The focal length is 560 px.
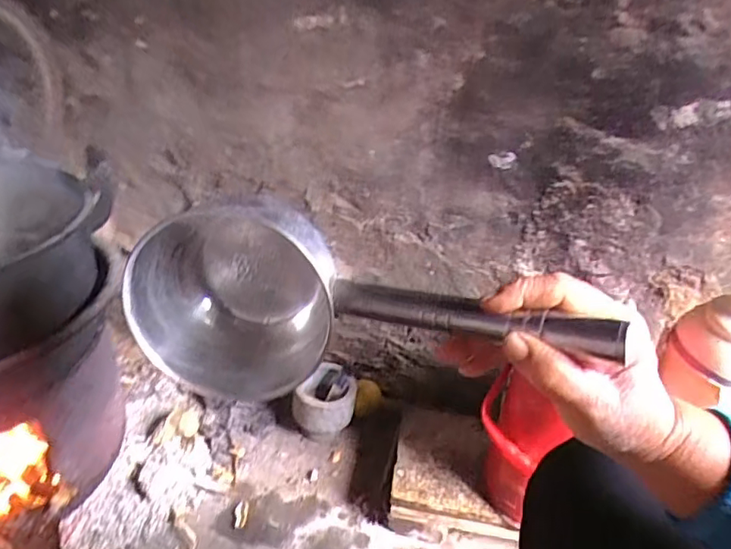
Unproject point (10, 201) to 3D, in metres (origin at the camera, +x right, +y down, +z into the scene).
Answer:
(-0.463, -0.095, 0.729)

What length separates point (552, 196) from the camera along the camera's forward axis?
2.609ft

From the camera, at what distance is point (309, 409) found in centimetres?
91.6

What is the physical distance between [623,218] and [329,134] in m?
0.44

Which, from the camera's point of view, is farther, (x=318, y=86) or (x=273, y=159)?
(x=273, y=159)

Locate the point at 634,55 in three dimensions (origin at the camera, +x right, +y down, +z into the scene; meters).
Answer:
(0.325, -0.264, 0.675)

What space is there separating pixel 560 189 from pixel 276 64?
43.3 cm

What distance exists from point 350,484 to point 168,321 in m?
0.59

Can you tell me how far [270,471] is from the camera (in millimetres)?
931

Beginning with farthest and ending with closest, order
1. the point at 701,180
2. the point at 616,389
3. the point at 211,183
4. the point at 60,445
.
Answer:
the point at 211,183 > the point at 701,180 > the point at 60,445 > the point at 616,389

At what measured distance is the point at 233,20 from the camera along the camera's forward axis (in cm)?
73.4

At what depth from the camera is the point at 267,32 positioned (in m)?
0.74

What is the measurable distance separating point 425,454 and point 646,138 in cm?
55.9

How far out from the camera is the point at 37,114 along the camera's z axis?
2.844 feet

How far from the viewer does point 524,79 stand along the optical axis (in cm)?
70.8

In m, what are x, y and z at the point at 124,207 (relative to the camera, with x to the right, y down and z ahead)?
(-0.414, -0.115, 0.961)

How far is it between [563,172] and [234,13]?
489 millimetres

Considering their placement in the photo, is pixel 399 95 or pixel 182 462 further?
pixel 182 462

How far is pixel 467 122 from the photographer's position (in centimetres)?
75.2

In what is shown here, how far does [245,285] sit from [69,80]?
0.59 m

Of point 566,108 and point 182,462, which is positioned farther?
point 182,462

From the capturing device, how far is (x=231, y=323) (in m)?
0.45

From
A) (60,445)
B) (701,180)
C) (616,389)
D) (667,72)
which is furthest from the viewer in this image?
(701,180)
